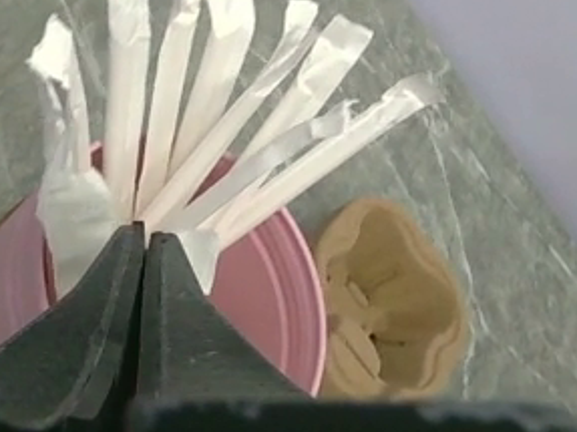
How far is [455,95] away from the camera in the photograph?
2.292 feet

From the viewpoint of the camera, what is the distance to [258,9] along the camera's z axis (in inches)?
22.22

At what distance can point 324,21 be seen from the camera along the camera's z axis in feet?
2.011

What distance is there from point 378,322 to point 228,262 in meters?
0.216

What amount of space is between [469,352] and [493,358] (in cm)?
2.6

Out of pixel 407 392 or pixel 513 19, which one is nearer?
pixel 407 392

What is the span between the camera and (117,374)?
0.276 ft

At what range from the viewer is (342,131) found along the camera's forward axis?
254mm

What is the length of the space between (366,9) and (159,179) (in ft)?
1.555

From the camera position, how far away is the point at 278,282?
0.283 m

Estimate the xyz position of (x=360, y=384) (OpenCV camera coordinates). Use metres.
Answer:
(0.035, 0.083, 0.405)

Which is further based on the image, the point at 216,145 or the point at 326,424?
the point at 216,145

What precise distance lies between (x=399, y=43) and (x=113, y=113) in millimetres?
490

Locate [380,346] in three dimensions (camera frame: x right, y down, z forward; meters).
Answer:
(0.052, 0.074, 0.469)

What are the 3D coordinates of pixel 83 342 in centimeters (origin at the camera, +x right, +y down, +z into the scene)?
(-2.4, 1.5, 9.0)

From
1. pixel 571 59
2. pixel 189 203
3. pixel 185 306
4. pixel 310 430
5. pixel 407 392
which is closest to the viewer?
pixel 310 430

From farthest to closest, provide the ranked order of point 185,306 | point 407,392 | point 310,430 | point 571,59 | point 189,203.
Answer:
1. point 571,59
2. point 407,392
3. point 189,203
4. point 185,306
5. point 310,430

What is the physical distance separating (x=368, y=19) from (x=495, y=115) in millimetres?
164

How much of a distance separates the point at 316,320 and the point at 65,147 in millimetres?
119

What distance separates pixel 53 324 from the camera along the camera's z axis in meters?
0.096

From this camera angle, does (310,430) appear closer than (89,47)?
Yes

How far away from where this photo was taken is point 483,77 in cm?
73.9

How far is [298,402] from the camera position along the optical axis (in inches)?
1.36
